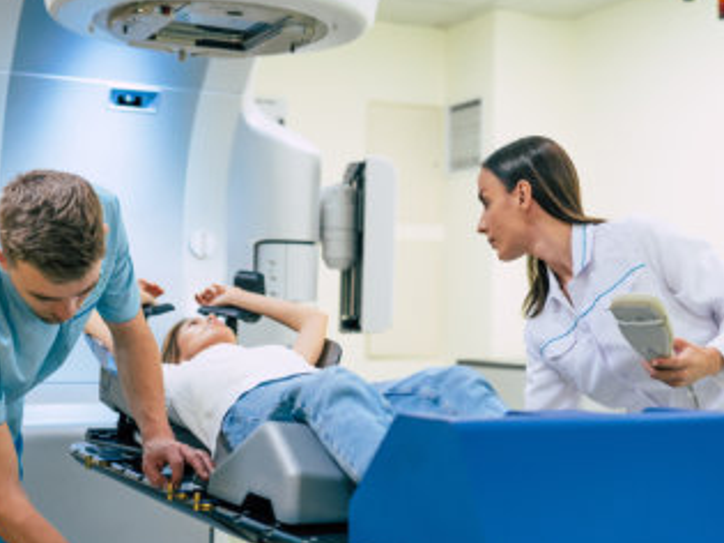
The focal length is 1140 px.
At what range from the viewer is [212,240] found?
8.23ft

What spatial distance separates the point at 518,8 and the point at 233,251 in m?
2.96

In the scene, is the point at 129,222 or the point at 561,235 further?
the point at 129,222

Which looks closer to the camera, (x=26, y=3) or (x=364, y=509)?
(x=364, y=509)

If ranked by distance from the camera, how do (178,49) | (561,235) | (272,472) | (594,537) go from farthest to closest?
(178,49) > (561,235) > (272,472) > (594,537)

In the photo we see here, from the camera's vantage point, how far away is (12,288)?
1500 mm

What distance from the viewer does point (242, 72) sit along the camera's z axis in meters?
2.50

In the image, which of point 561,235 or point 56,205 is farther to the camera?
point 561,235

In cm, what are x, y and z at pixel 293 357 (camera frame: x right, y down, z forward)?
(-12, 15, 194)

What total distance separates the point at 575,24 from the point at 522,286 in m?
1.25

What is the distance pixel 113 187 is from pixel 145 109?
180mm

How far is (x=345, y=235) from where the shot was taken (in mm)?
2642

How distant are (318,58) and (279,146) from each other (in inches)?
107

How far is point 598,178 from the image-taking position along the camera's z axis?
512 centimetres

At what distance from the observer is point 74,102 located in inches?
93.4

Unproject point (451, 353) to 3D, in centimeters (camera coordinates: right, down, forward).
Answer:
(43, 39, 540)

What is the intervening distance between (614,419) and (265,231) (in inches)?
65.5

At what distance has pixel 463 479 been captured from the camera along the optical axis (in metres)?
0.91

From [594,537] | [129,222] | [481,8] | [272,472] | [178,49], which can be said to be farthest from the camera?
[481,8]

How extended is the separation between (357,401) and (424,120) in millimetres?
4157

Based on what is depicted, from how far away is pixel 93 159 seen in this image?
7.84 feet

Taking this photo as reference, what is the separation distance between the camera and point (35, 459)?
2245mm

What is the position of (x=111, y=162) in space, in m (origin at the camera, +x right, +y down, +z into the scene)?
(-0.53, -0.23, 2.41)
